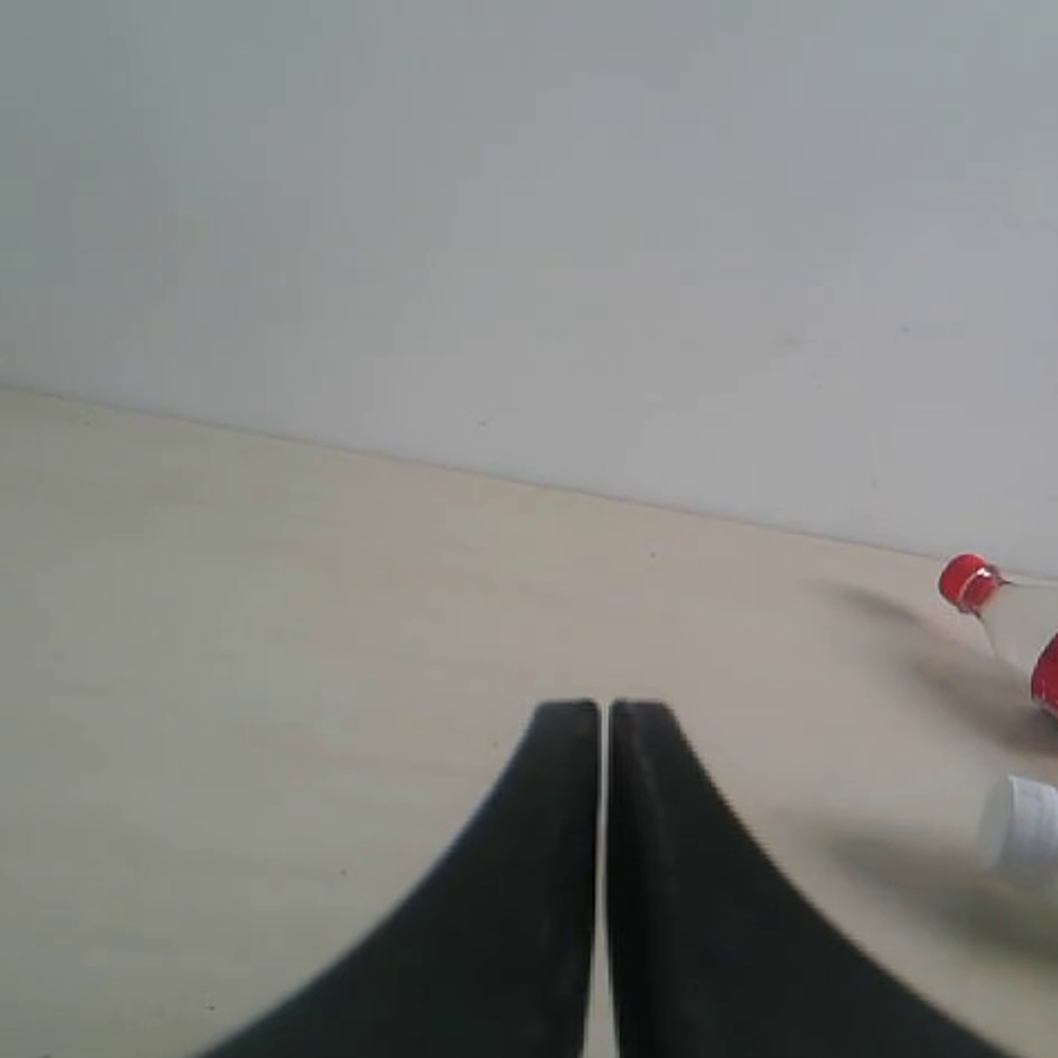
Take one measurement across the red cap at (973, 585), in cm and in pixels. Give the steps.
Physical span ≈ 2.9 cm
Edge pixels: (948, 563), (988, 599)
Span in pixels = √((988 − 948)² + (599 − 563)²) = 54 px
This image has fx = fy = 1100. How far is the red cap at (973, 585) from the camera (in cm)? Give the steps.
Depth = focal length × physical span / span in pixels = 1100 × 2.9 / 54 = 59.1 cm
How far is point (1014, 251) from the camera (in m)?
0.638
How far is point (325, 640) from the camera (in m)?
0.505
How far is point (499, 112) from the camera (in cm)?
59.6
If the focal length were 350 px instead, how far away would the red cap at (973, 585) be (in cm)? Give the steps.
Depth = focal length × physical span / span in pixels = 350 × 2.9 / 54 = 18.8 cm
